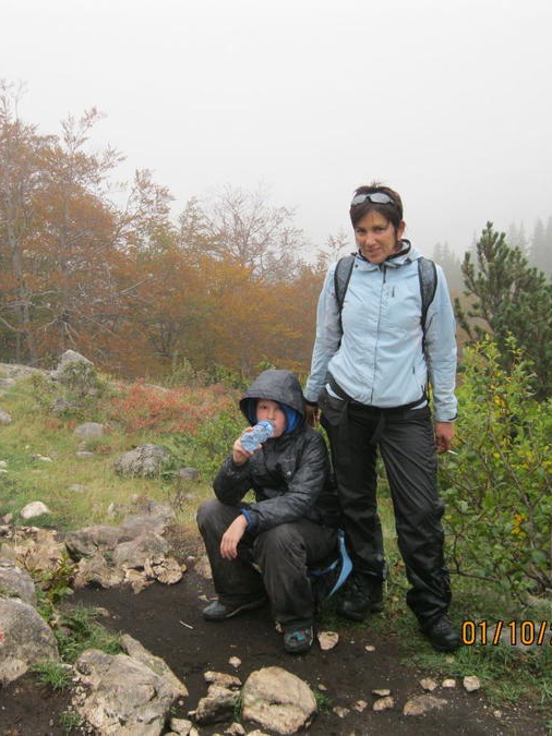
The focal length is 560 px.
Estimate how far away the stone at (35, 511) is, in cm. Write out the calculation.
Endpoints: (20, 515), (48, 507)
True size ≈ 26.2 cm
Apparent size = √((48 - 20)² + (515 - 507)²) = 29 px
Distance = focal length · true size / apparent size = 560 · 26.2 / 29 = 505.9 cm
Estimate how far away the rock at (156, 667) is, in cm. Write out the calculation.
Endpoints: (120, 636), (187, 696)
True size ≈ 41.5 cm
Apparent size = √((187 - 120)² + (696 - 636)²) = 90 px
Distance = focal length · true size / apparent size = 560 · 41.5 / 90 = 258.2 cm
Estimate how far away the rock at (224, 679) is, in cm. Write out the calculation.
Endpoints: (203, 677), (241, 683)
True size ≈ 17.6 cm
Apparent size = √((241 - 203)² + (683 - 677)²) = 38 px
Distance = focal length · true size / apparent size = 560 · 17.6 / 38 = 259.4 cm
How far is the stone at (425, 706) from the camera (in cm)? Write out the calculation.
Endpoints: (402, 711), (447, 702)
True size ≈ 19.3 cm
Apparent size = √((447 - 402)² + (711 - 702)²) = 46 px
Distance = focal length · true size / apparent size = 560 · 19.3 / 46 = 235.0 cm
